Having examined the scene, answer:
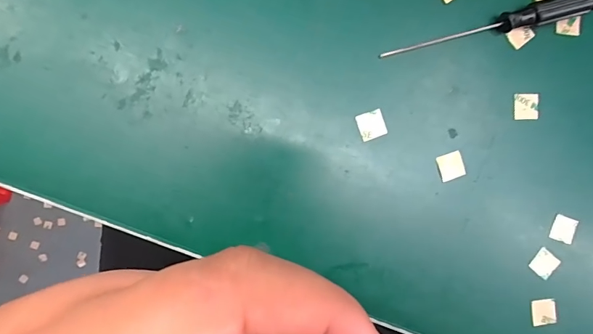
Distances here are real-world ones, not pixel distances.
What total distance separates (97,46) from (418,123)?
185 millimetres

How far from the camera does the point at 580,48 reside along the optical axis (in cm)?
25.6

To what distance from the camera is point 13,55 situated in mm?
213

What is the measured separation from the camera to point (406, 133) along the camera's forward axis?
9.56 inches

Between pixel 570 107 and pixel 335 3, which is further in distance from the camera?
pixel 570 107

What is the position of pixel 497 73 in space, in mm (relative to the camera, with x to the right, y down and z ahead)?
(121, -56, 250)

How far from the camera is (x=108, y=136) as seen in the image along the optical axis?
220 millimetres

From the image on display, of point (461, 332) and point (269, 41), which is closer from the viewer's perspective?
point (269, 41)

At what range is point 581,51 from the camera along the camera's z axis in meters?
0.257

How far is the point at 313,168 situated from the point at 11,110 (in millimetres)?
165

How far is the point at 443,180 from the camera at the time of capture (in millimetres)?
245

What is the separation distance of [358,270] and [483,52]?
0.149 m

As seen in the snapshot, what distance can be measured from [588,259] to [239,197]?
21.7 cm

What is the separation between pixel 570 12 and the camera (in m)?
0.242

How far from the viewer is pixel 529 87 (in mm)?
252

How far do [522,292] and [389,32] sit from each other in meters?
0.178

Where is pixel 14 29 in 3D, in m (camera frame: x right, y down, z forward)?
(-0.148, -0.072, 0.213)

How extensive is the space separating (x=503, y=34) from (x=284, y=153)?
0.150m

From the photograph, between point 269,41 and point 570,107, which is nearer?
point 269,41

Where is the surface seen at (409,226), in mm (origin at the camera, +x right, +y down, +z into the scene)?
(67, 35, 245)

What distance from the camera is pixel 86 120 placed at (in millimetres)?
219
